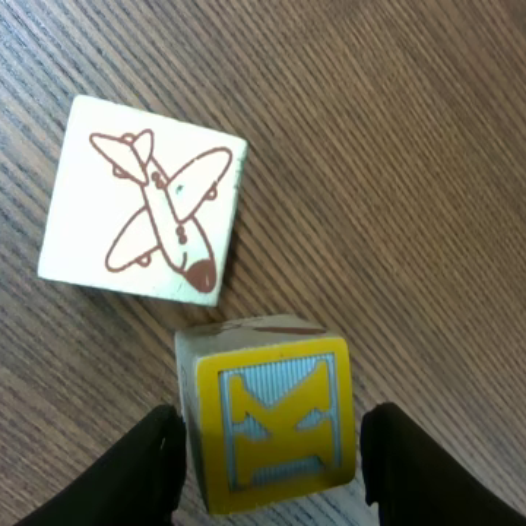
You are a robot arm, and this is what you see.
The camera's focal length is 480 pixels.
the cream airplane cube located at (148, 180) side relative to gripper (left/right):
left
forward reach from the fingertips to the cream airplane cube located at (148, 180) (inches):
0.2
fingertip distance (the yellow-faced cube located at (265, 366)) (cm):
2.0
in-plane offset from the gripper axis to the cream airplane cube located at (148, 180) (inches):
left 0.8, then up 2.0
